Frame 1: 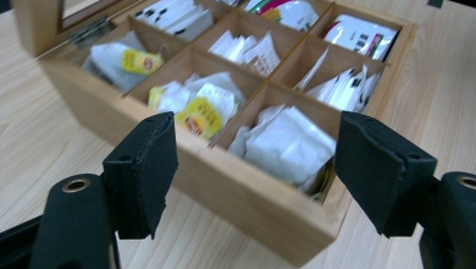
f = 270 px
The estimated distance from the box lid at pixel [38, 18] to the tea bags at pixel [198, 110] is 10.8 centimeters.
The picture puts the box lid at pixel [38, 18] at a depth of 15.8 centimeters.
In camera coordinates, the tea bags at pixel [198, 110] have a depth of 17.9 centimeters.
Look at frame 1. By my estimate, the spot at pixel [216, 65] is 20.7 centimeters from the camera.
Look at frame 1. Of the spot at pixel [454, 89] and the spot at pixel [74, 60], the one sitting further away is the spot at pixel [454, 89].
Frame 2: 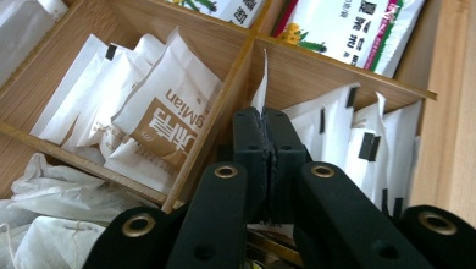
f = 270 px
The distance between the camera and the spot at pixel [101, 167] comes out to 8.5 centimeters.
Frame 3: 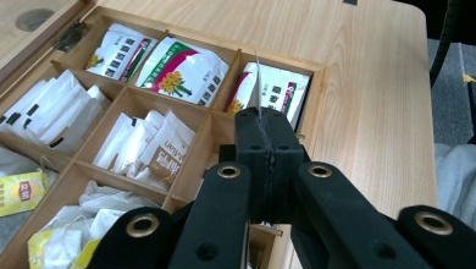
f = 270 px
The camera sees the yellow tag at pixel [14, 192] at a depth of 17.0 centimeters.
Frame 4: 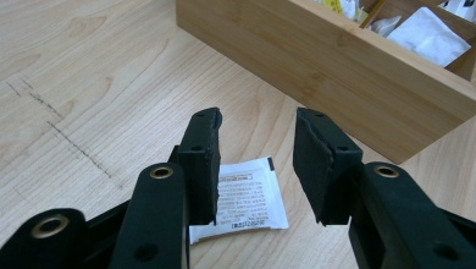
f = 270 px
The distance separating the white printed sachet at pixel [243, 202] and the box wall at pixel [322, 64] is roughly 10.9 centimeters.
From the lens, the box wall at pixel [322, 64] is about 18.4 centimeters away.
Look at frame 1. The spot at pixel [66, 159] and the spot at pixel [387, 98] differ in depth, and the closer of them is the spot at pixel [387, 98].
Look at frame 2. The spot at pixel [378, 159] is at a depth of 9.2 centimeters.
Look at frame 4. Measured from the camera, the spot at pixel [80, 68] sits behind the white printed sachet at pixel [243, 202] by 4.7 centimeters.
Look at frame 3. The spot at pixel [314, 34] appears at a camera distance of 36.8 centimeters.
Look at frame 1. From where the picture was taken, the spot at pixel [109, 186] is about 7.1 centimeters away.
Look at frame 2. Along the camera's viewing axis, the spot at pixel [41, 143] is 8.6 centimeters out.
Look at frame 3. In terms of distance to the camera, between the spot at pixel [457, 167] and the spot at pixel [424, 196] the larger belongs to the spot at pixel [457, 167].
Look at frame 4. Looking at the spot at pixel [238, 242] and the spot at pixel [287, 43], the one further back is the spot at pixel [287, 43].
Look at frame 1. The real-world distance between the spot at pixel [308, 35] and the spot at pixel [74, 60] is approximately 18.5 centimeters.
